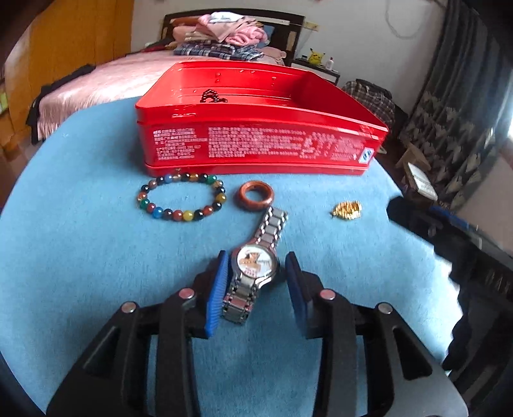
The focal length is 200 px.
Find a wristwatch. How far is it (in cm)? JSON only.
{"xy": [255, 264], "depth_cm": 11.3}
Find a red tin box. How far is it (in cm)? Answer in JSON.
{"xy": [284, 119], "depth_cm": 14.0}
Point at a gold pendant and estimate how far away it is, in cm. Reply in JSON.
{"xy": [348, 210], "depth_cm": 16.4}
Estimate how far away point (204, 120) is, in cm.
12.8
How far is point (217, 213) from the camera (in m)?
0.146
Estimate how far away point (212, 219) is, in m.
0.142
